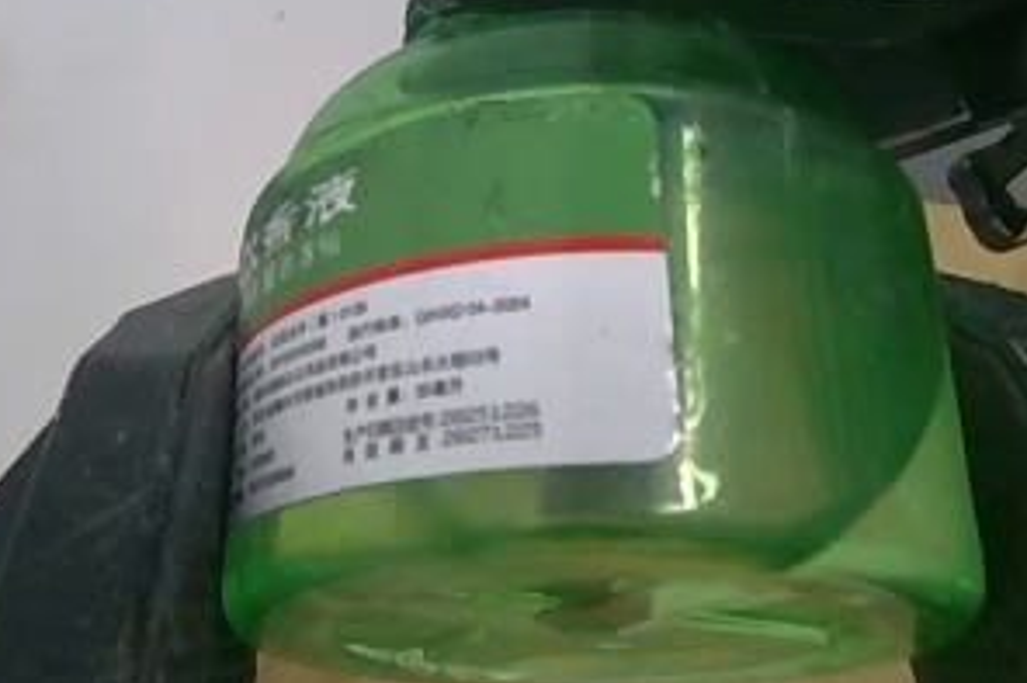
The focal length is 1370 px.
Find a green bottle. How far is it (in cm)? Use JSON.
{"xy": [595, 379], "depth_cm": 6.3}
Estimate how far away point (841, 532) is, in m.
0.063
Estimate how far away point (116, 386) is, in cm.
7.4
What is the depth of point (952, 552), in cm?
6.8
